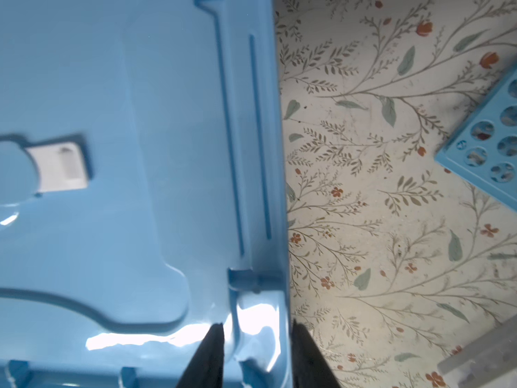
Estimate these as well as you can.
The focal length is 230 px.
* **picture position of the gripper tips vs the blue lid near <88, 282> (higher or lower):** lower
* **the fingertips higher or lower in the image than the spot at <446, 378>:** higher
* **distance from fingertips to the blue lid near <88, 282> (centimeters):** 10
